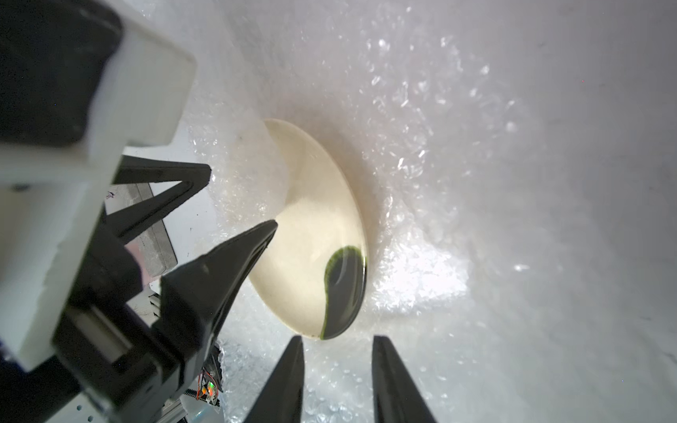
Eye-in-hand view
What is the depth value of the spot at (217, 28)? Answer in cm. Around 20.9cm.
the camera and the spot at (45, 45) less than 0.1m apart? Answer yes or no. Yes.
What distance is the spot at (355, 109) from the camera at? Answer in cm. Around 14.7cm.
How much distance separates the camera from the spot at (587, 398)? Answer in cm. Around 11.5cm.
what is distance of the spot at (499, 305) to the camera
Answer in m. Around 0.127m.
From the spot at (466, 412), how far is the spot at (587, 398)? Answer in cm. Around 6.1cm.
